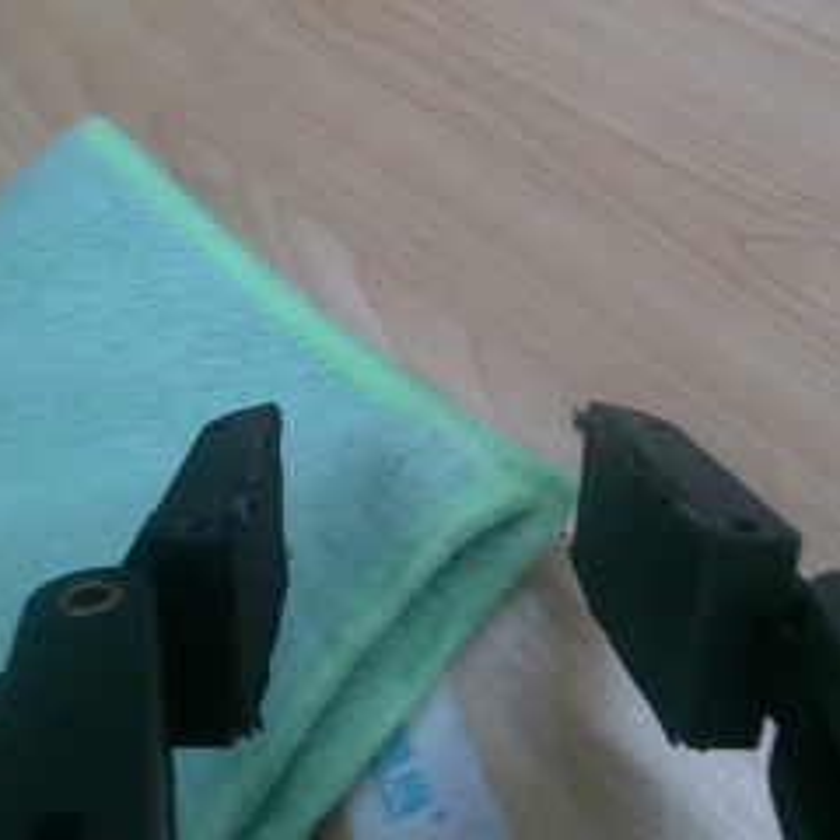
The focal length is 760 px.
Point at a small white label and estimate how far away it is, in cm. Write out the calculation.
Pixel: (421, 796)
Opposite edges: (348, 806), (472, 759)
Apparent size = √((472 − 348)² + (806 − 759)²) = 133 px
Actual size ≈ 2.0 cm
Distance = focal length × actual size / apparent size = 760 × 2.0 / 133 = 11.4 cm
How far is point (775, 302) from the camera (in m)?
0.14
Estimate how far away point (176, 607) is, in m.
0.07
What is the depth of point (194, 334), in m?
0.14
